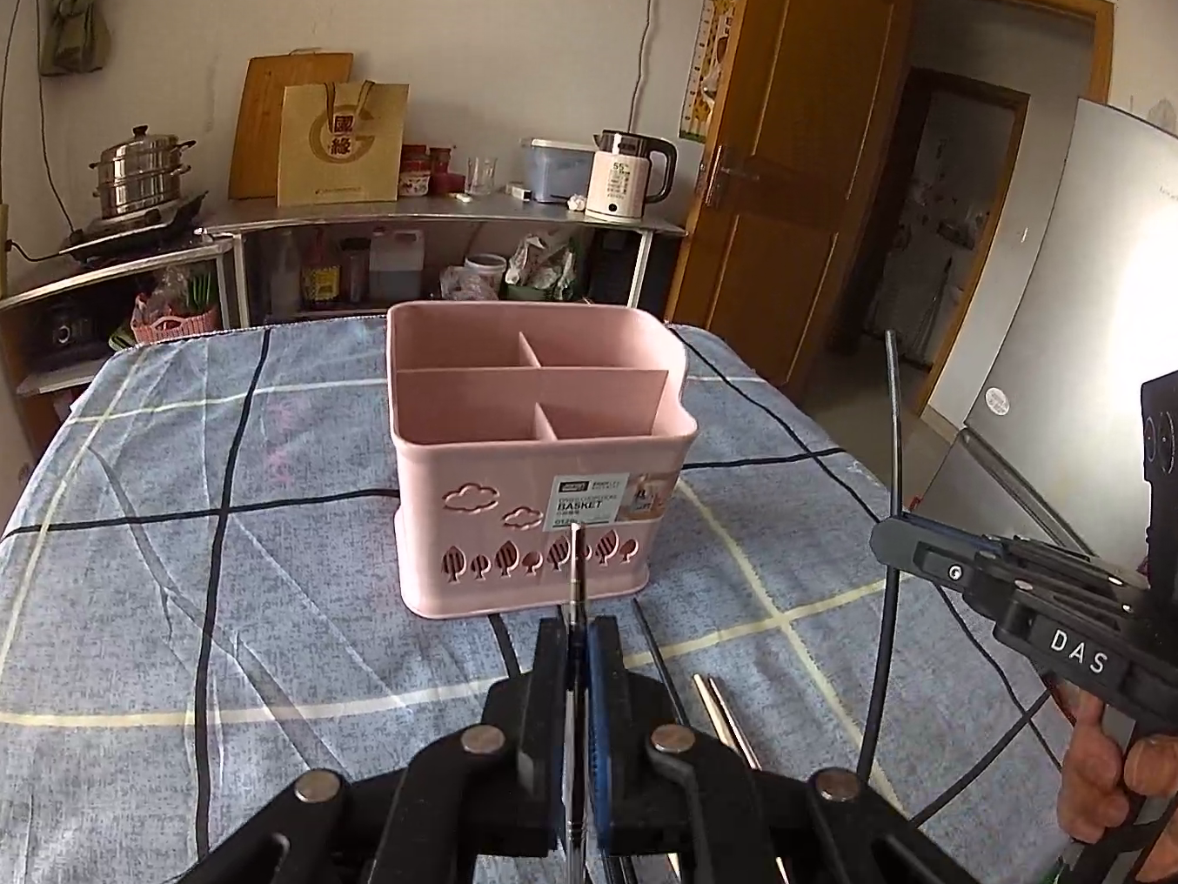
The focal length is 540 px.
The true width of the pink basket is 0.137 m.
